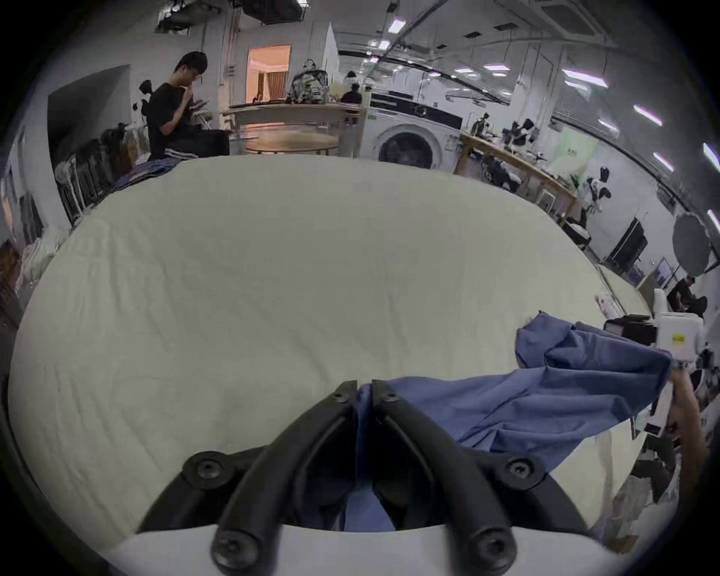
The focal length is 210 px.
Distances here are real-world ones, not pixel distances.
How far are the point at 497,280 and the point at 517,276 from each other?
0.074 metres

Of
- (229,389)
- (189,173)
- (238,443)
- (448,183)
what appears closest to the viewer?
(238,443)

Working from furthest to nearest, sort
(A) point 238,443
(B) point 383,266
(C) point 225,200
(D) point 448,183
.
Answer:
1. (D) point 448,183
2. (C) point 225,200
3. (B) point 383,266
4. (A) point 238,443

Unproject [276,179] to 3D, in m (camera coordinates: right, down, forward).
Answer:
(-0.214, -0.278, 0.471)

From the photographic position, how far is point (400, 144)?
3.633 feet

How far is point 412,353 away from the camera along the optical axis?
228mm

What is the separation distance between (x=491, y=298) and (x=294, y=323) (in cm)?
29.8

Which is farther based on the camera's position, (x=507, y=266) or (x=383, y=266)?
(x=507, y=266)

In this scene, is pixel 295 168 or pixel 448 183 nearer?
pixel 295 168

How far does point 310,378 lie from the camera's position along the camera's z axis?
7.60 inches

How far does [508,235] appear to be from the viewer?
478 mm

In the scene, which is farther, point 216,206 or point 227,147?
point 227,147

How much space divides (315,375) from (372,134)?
1.297 metres

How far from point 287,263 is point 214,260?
11.4 centimetres

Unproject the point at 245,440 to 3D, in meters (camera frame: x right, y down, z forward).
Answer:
(-0.103, 0.136, 0.141)

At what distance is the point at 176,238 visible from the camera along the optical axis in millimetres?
278

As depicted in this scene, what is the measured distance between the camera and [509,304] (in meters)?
0.306

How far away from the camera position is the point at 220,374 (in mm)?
174

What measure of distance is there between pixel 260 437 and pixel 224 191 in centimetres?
49.6

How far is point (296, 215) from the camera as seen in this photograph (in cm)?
36.5

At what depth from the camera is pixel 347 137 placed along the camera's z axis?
124.1cm

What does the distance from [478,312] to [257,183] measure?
1.780ft

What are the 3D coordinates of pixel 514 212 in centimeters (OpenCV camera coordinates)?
(57.6, -28.4, 63.3)
